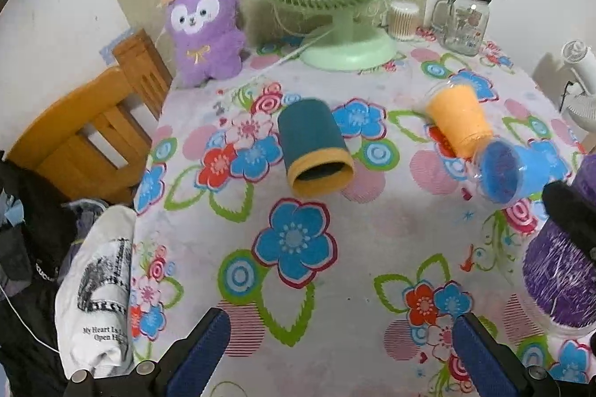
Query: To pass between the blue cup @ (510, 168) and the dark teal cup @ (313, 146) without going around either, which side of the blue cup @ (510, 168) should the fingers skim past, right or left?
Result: Left
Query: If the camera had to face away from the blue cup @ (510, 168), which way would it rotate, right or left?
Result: Left
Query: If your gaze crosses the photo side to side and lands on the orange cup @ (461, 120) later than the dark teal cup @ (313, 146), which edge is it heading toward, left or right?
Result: Right
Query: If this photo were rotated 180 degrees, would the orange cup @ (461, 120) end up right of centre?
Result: No
